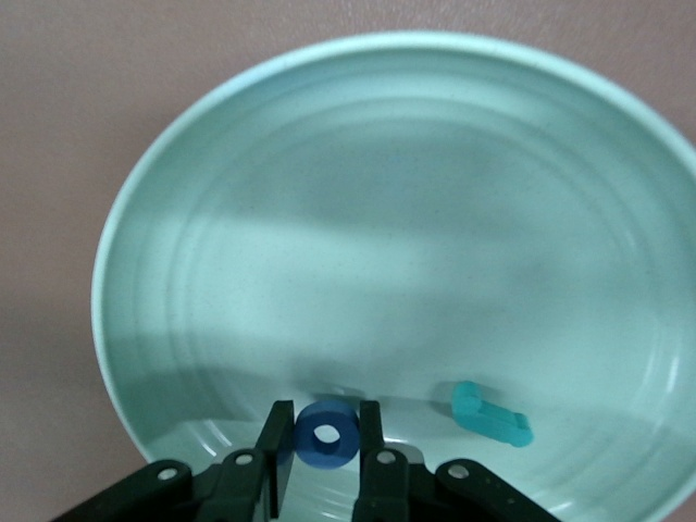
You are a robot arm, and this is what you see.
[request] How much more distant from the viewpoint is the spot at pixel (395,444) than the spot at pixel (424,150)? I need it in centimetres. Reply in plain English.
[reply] Seen from the camera, the spot at pixel (395,444) lies further off than the spot at pixel (424,150) by about 3.6 centimetres.
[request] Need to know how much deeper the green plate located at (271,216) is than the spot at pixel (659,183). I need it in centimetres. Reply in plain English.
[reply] Along the optical axis, the green plate located at (271,216) is offset behind the spot at pixel (659,183) by 3.1 centimetres.
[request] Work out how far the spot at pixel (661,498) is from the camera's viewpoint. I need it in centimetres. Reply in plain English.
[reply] The spot at pixel (661,498) lies at roughly 13.7 centimetres from the camera.
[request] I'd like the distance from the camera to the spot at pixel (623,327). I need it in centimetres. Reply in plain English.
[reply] The estimated depth of the spot at pixel (623,327) from the camera is 13.6 centimetres.
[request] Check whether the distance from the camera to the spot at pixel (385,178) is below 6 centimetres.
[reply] No.
